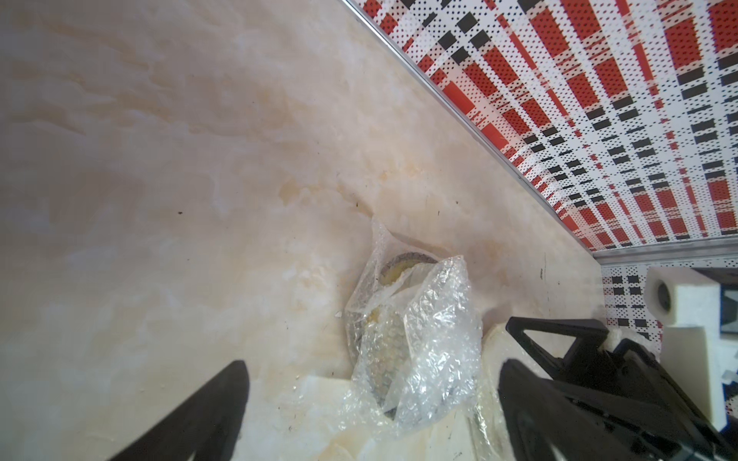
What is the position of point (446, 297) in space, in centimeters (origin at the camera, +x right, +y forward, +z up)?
(6.1, 21.5, -5.4)

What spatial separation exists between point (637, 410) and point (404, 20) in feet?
1.48

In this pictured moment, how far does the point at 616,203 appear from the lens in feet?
1.96

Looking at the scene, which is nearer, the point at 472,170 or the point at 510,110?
the point at 472,170

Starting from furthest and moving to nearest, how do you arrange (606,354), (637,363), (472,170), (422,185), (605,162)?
(605,162) > (472,170) > (422,185) > (606,354) > (637,363)

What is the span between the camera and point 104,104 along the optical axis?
6.54 inches

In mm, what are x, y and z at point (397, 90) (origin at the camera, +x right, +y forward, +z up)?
(34, 343, 170)

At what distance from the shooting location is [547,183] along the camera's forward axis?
23.34 inches

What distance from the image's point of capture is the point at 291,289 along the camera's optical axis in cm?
21.3

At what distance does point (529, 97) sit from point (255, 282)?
0.48m

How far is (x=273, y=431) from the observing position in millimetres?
186

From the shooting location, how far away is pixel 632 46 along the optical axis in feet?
1.10

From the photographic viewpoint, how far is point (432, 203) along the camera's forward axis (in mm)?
343

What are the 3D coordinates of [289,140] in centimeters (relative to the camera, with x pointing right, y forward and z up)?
(-7.6, 23.8, 7.5)

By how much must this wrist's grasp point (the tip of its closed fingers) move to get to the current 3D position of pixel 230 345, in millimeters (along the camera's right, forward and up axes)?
(-99, 86, -26)

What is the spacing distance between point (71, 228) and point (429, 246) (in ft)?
0.99

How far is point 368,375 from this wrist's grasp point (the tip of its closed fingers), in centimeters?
14.3

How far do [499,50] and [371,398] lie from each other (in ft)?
1.48

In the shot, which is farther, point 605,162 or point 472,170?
point 605,162

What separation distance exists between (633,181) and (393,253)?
58.6cm

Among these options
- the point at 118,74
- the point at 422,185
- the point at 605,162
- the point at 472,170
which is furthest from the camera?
the point at 605,162

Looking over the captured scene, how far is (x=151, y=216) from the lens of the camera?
169 mm

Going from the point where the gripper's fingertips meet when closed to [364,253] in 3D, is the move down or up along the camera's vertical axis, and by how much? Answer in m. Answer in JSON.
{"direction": "up", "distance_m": 0.026}

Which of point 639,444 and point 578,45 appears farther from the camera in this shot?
point 578,45

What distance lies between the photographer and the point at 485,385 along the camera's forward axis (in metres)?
0.33

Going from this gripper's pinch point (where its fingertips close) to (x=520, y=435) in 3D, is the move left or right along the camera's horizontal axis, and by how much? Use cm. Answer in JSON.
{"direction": "right", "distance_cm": 4.8}

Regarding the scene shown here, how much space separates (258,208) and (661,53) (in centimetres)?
52.0
